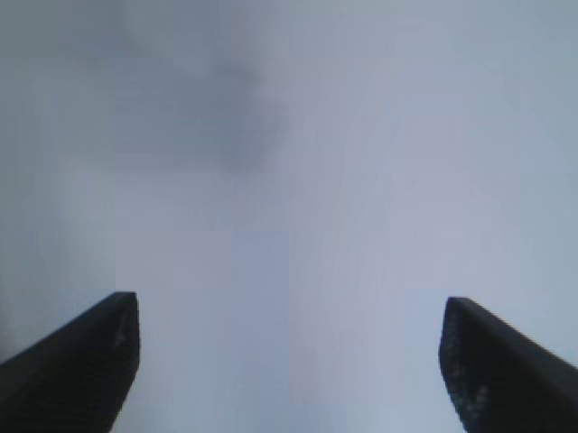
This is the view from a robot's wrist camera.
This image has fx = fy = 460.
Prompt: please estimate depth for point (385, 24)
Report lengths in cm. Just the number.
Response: 25.3

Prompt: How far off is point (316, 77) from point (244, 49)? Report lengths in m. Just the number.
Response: 0.043

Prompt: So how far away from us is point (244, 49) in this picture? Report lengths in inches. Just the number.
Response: 10.1

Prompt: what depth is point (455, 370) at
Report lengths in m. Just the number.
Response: 0.113

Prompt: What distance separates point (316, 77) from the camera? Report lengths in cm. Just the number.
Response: 25.9

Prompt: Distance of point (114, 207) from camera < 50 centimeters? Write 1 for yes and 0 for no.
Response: 1

